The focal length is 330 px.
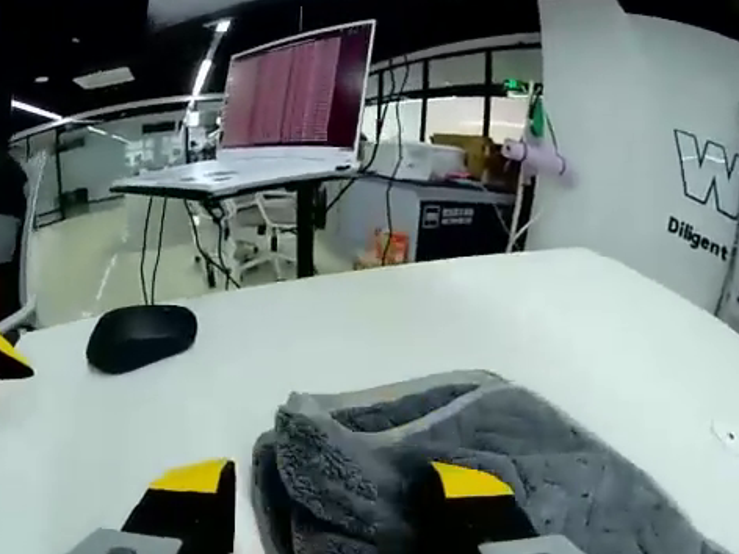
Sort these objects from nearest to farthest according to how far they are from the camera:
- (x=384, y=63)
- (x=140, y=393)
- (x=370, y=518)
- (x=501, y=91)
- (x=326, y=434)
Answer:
(x=370, y=518)
(x=326, y=434)
(x=140, y=393)
(x=501, y=91)
(x=384, y=63)

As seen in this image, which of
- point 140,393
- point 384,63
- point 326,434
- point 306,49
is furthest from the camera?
point 384,63

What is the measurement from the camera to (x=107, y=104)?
3914 mm

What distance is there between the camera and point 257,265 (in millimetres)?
2319

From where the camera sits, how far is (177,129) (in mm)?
4870

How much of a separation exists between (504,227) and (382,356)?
2416mm

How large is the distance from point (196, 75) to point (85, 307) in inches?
182.55

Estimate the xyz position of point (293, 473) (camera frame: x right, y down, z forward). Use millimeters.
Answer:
(-25, 67, 96)

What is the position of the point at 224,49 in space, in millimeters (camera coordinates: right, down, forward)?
(-2021, -3543, 3785)

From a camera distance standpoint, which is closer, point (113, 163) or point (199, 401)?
point (199, 401)

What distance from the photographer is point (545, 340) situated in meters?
0.30

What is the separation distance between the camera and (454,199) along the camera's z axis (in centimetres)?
208.2

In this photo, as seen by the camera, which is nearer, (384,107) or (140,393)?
(140,393)

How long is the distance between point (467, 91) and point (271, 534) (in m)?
4.12

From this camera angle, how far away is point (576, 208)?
2.09 meters

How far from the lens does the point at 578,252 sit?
742 mm

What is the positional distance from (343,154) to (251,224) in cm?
208.6

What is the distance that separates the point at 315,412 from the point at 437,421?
6.6 centimetres

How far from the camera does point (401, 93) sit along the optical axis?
166.89 inches

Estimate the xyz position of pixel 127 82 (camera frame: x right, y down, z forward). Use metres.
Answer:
(-4.036, -3.628, 3.896)

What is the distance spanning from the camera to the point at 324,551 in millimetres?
76

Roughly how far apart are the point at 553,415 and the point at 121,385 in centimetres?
28.7

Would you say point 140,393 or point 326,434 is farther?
point 140,393
